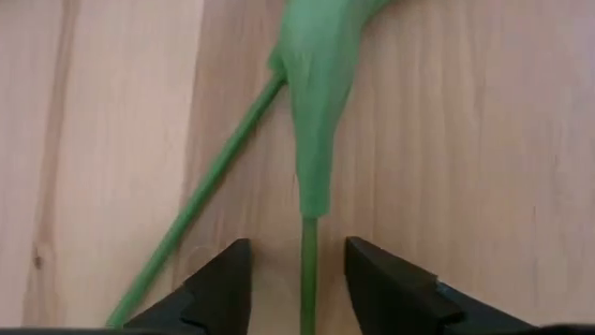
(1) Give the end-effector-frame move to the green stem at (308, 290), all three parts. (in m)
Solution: 0.005 metres right, 0.014 metres down and 0.002 metres forward.
